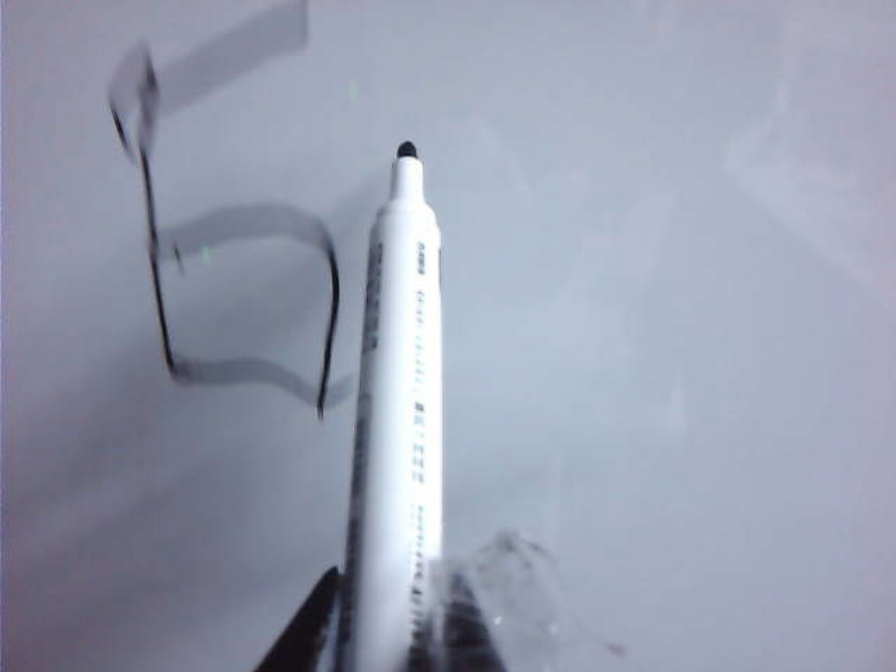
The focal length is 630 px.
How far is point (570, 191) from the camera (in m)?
0.182
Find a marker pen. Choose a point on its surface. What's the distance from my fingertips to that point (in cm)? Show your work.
Where the fingertips would meet: pixel (396, 581), depth ≈ 9.6 cm
Marker pen: pixel (394, 542), depth ≈ 8.6 cm
Ahead = object depth - fingertip depth = 8.6 - 9.6 = -1.0 cm
Right of the fingertips ≈ 0.1 cm
Down from the fingertips ≈ -0.9 cm
Straight-line distance = √(ahead² + right² + down²) = √((-1.0)² + 0.1² + (-0.9)²) = 1.3 cm
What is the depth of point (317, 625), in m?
0.083
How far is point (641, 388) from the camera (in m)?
0.205
